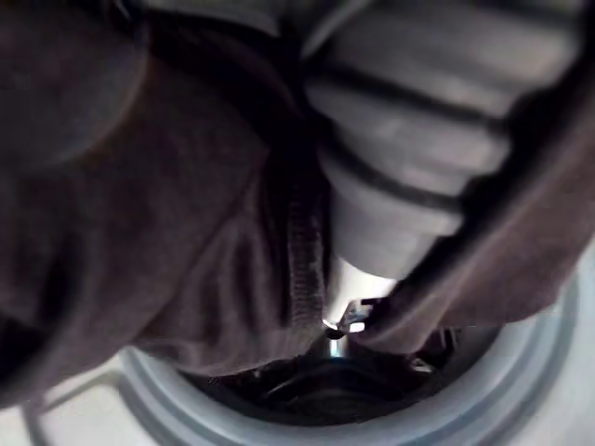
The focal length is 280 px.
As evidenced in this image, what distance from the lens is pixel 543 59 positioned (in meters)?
0.038

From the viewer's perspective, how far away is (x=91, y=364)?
70mm

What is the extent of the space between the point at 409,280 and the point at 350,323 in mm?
20

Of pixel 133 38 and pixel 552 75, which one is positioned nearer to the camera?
pixel 552 75

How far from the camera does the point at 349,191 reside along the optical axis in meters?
0.057

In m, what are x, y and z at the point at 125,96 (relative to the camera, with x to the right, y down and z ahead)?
(-0.039, -0.030, 0.062)

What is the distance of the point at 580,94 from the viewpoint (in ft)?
0.132

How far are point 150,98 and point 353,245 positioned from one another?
58mm

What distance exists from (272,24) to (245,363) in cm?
9.3

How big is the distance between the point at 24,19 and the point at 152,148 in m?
0.027

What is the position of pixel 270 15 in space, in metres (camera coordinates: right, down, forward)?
(-0.009, -0.053, 0.070)

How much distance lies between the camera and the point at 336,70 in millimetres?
52

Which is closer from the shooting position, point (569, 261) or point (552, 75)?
point (552, 75)

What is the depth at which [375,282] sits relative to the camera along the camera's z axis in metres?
0.069

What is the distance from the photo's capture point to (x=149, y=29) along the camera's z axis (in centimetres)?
6.3

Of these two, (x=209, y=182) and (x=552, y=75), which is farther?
(x=209, y=182)

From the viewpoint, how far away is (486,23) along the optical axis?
4.1cm

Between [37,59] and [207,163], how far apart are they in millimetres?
33

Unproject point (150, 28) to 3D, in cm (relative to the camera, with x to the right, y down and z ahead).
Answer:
(-3.5, -4.6, 6.4)

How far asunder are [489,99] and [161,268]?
0.246ft

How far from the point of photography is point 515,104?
4.0 cm
